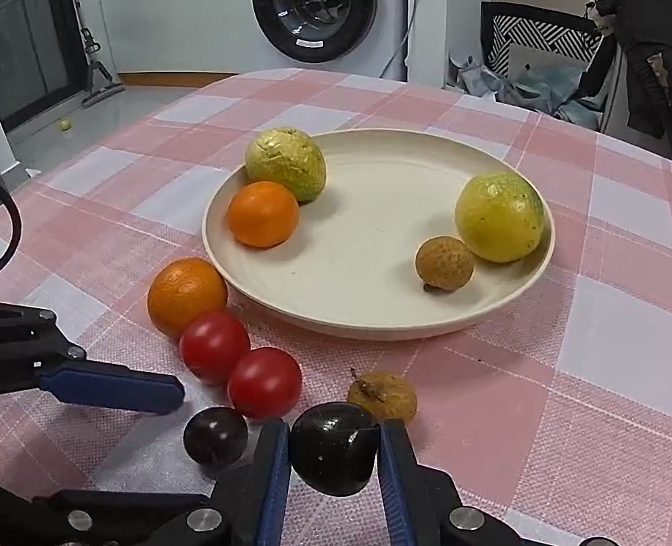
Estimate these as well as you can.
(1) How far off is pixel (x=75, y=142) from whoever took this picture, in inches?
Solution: 71.9in
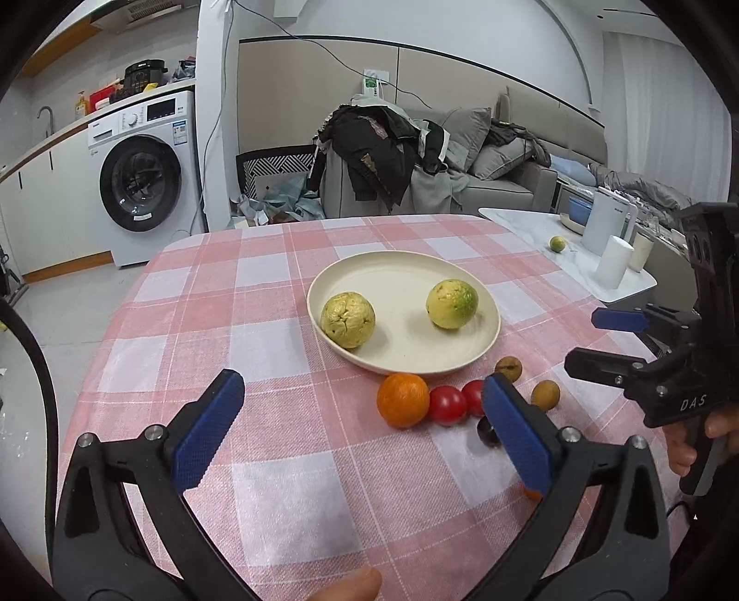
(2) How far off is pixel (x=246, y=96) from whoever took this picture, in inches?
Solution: 60.2in
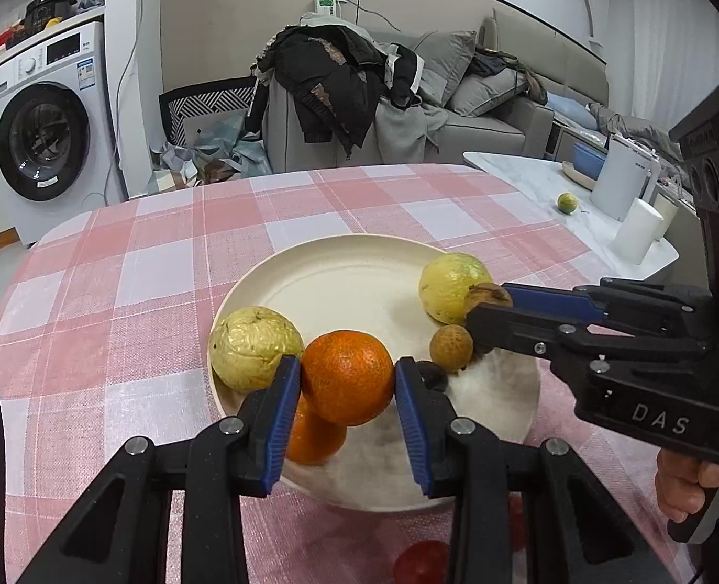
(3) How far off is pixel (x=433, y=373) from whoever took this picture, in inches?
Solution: 7.2in
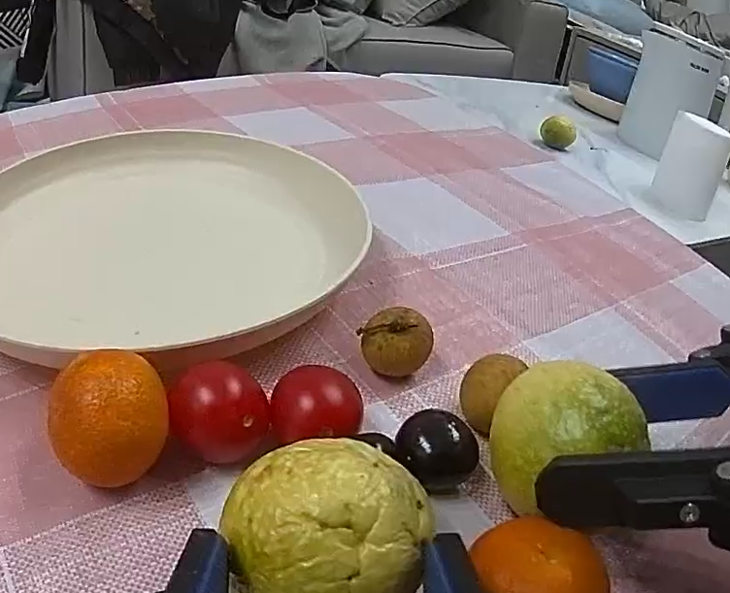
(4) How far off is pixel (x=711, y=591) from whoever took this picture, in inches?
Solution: 6.6in
